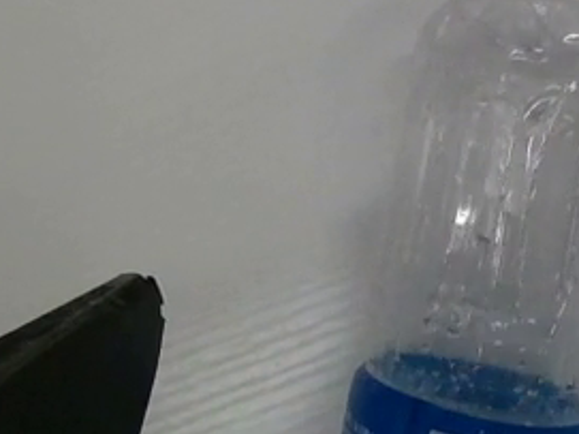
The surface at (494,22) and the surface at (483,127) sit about 3 cm from each other.
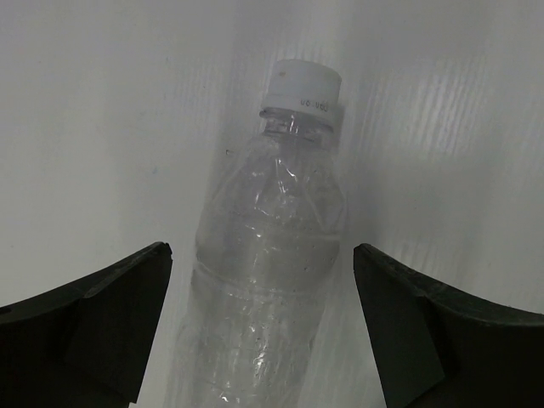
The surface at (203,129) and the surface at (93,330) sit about 12 cm from each other.
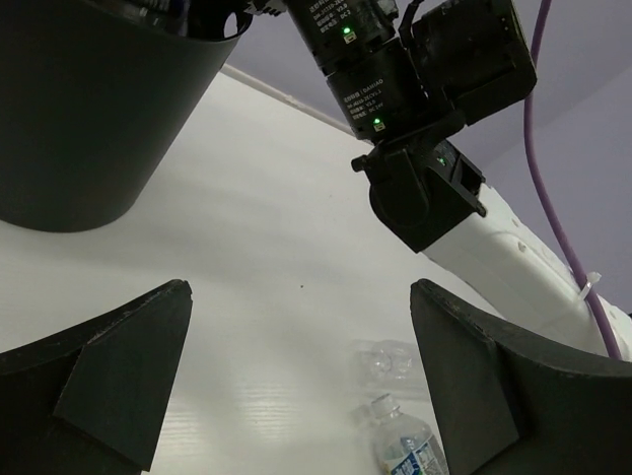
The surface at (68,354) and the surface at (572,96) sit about 105 cm from each other.
